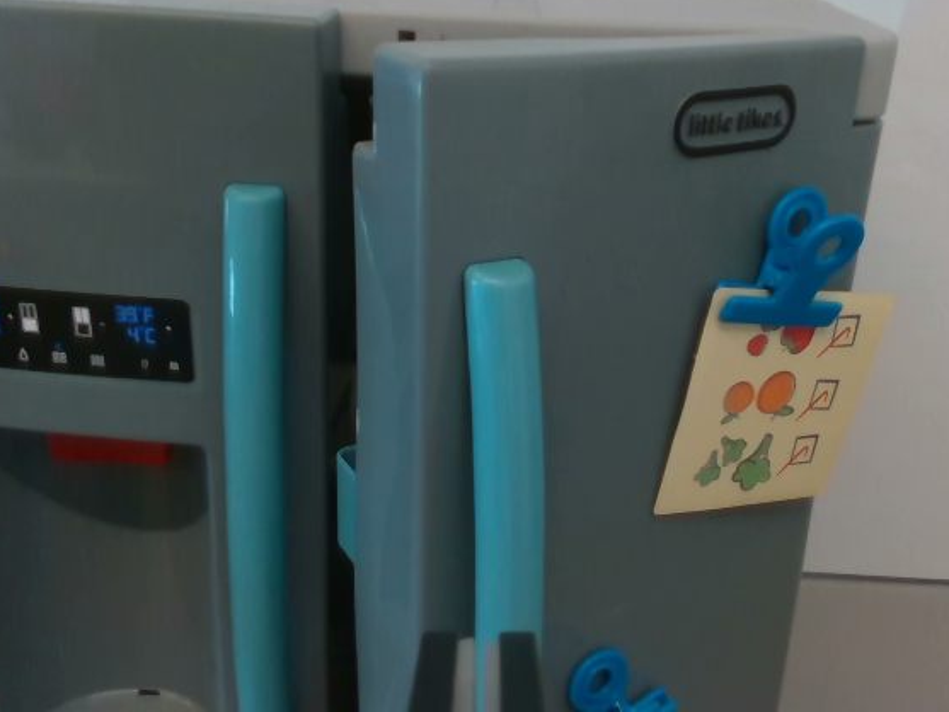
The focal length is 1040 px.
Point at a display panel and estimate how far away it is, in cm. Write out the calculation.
Location: (60, 334)
Edges: (57, 371), (64, 291)
Apparent span = √((64 - 57)² + (371 - 291)²) = 80 px
Physical span ≈ 2.7 cm
Depth = focal length × physical span / apparent span = 1040 × 2.7 / 80 = 35.1 cm
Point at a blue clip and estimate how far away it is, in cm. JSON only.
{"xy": [801, 261], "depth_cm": 31.1}
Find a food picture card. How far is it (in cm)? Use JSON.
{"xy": [772, 406], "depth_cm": 33.5}
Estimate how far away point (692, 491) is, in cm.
33.2
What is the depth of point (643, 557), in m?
0.332
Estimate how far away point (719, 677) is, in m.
0.373
